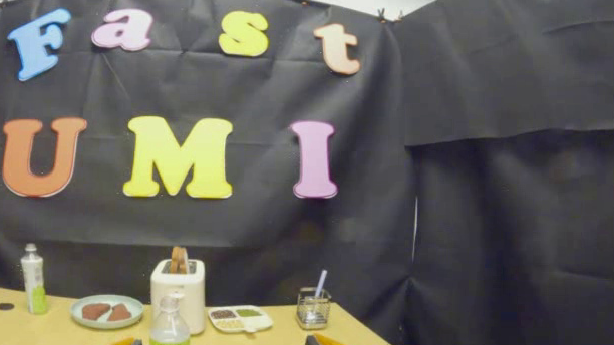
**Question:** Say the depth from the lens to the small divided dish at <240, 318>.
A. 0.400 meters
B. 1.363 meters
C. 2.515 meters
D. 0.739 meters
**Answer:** D

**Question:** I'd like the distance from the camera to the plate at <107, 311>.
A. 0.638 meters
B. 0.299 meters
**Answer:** A

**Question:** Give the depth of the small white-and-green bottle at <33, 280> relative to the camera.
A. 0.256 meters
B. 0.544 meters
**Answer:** B

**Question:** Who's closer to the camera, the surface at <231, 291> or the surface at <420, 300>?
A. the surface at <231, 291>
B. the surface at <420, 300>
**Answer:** A

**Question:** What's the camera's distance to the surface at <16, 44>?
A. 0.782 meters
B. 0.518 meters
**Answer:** A

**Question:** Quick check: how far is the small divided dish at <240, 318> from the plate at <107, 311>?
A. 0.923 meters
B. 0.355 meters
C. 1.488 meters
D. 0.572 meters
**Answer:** B

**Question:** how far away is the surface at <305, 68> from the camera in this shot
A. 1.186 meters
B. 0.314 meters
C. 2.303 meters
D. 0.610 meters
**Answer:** A

